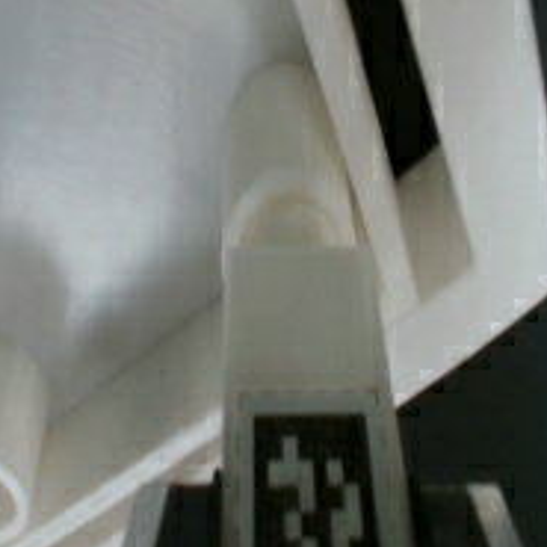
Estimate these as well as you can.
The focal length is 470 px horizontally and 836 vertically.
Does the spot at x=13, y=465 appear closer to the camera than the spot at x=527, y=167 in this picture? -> Nope.
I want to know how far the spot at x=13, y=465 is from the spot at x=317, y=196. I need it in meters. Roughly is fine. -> About 0.11 meters, straight-line.
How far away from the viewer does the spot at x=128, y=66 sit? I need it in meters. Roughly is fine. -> I'd estimate 0.12 meters.
